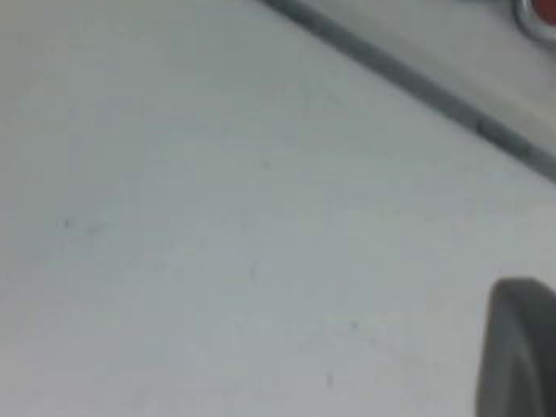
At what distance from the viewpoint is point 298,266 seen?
40.1 cm

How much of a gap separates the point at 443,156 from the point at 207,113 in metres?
0.099

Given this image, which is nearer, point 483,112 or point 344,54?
point 483,112

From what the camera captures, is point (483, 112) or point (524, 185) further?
point (524, 185)

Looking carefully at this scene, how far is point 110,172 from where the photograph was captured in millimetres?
405

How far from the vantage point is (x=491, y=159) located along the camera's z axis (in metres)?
0.407

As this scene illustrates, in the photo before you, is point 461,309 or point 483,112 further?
point 461,309

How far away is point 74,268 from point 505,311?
31.3 centimetres

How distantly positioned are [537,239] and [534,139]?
0.223ft

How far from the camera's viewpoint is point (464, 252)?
0.402m

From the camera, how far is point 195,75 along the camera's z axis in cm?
41.0

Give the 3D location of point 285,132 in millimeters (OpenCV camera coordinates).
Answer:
(3, -32, 407)

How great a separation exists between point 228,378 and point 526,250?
0.131 meters

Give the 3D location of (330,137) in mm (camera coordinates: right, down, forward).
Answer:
(22, -30, 407)

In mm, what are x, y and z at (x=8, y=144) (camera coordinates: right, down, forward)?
(-116, -28, 406)

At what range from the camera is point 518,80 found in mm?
341

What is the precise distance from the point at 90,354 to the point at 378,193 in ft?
0.449

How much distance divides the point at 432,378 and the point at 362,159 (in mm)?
92

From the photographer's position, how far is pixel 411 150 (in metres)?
0.407

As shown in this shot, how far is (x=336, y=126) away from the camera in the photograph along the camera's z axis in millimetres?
408

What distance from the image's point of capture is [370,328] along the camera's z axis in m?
0.399
